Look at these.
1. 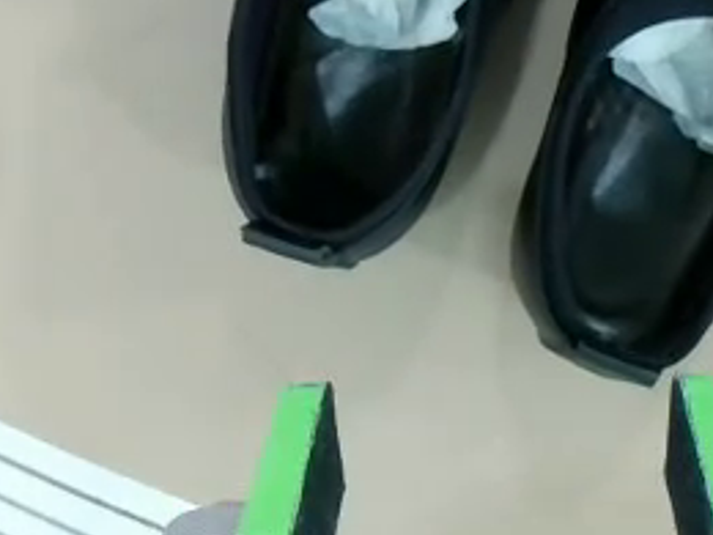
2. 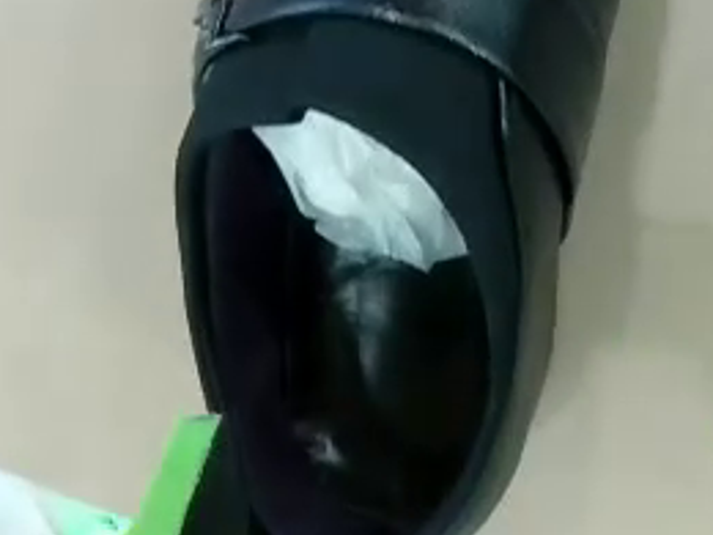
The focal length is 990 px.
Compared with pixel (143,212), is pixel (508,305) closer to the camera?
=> yes
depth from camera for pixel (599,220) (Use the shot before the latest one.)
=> Looks like 262mm.
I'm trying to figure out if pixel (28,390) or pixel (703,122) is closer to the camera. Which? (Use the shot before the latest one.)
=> Pixel (703,122) is nearer.
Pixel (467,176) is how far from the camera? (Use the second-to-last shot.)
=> Its depth is about 351mm.
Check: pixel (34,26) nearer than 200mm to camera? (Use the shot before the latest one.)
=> no
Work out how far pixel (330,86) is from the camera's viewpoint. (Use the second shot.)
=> It's about 154mm away.
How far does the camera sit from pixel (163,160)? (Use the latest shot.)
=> Roughly 291mm.
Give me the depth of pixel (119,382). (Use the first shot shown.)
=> The depth is 404mm.
